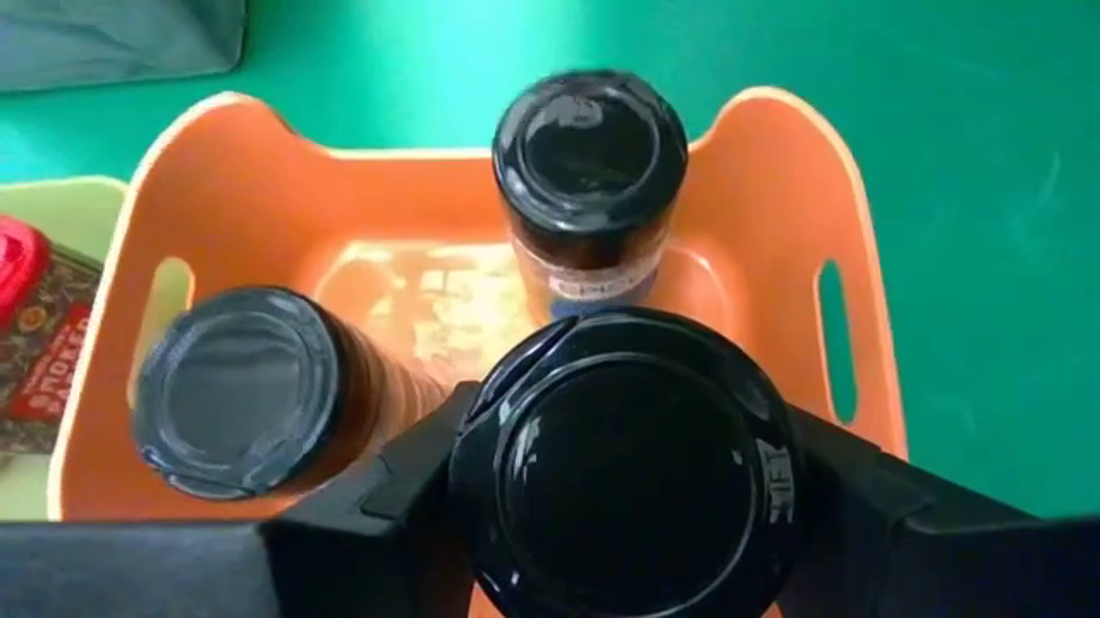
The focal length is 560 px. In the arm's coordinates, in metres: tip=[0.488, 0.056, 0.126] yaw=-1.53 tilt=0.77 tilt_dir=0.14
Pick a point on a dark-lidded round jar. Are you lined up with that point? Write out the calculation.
Dark-lidded round jar: at (623, 486)
Where the gripper would land, going straight down: (606, 410)
Gap right in the image ~ 0.002 m
Gap up in the image ~ -0.018 m
Image right, in the arm's axes = (cos(yaw), sin(yaw)) = (cos(-1.53), sin(-1.53)) = (0.041, -0.999)
Image up, in the arm's axes = (-sin(yaw), cos(yaw)) = (0.999, 0.041)
Move = gap right * image right + gap up * image up = 0.002 * (0.041, -0.999) + (-0.018) * (0.999, 0.041) = (-0.018, -0.003) m
Goal = tip + move = (0.488, 0.056) + (-0.018, -0.003) = (0.470, 0.053) m
Length of the move = sqrt((-0.018)**2 + (-0.003)**2) = 0.018 m
Lined up (within 0.02 m)? 0.018 < 0.02, so yes
